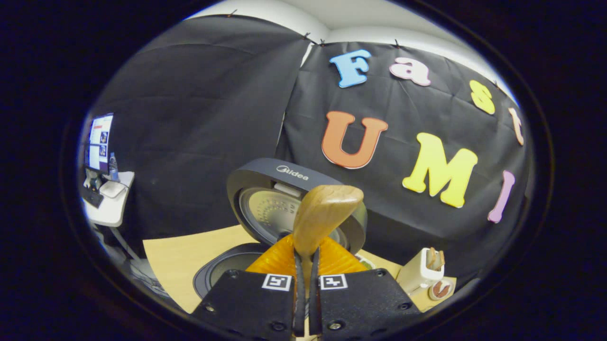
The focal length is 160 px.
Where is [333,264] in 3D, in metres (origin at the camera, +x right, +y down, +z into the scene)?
(0.020, 0.069, 0.083)

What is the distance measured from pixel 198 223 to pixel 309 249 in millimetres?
1150

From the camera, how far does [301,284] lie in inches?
2.52

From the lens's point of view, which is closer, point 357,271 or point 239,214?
point 357,271

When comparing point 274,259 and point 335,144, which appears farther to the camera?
point 335,144

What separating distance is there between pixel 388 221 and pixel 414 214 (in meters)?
0.135

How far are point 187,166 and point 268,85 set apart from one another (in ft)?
2.449

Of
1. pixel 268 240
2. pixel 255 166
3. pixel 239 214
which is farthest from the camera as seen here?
pixel 268 240

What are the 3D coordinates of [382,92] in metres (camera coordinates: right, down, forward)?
(0.414, -0.486, 0.616)

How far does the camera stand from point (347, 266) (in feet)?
0.262

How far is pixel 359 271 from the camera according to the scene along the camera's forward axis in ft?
0.239

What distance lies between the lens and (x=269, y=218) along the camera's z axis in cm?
25.2

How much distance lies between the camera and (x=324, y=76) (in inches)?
30.07

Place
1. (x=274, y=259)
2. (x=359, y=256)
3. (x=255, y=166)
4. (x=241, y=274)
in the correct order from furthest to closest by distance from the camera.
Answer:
(x=359, y=256) > (x=255, y=166) > (x=274, y=259) > (x=241, y=274)

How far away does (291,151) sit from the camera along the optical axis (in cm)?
87.1

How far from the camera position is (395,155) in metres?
0.621

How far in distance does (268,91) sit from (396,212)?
38.29 inches

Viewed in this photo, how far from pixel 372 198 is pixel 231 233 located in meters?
0.659

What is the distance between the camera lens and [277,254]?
0.318 ft

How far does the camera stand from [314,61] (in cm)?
74.4

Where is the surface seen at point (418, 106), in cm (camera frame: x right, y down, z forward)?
(58.5, -38.7, 53.3)

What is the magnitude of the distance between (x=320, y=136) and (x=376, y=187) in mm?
413

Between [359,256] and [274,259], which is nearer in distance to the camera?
[274,259]
